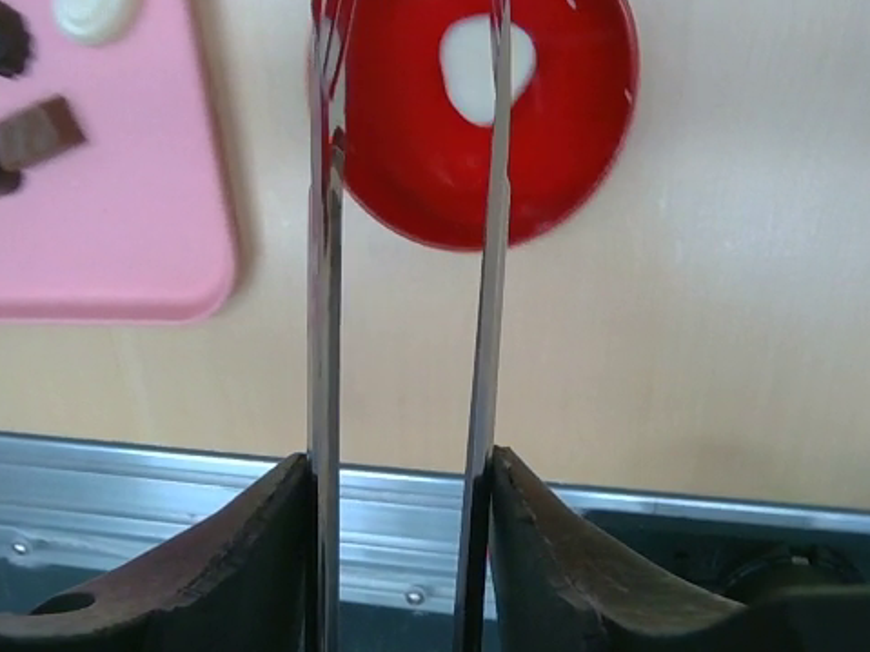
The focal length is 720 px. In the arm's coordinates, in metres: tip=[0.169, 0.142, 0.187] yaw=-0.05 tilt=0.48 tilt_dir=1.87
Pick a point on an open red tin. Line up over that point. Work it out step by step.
Open red tin: at (569, 97)
Going straight down, the gripper lands at: (486, 258)
Error right in the image ≈ 0.031 m
Error up in the image ≈ 0.065 m
Image right, in the arm's axes = (cos(yaw), sin(yaw)) = (cos(-0.05), sin(-0.05)) = (0.999, -0.050)
Image up, in the arm's axes = (-sin(yaw), cos(yaw)) = (0.050, 0.999)
Move = error right × image right + error up × image up = 0.031 × (0.999, -0.050) + 0.065 × (0.050, 0.999) = (0.034, 0.063) m
Target = tip + move = (0.169, 0.142) + (0.034, 0.063) = (0.203, 0.205) m
Length of the move = √(0.034² + 0.063²) = 0.072 m
Already lined up (within 0.02 m)? 0.072 ≥ 0.02, so no
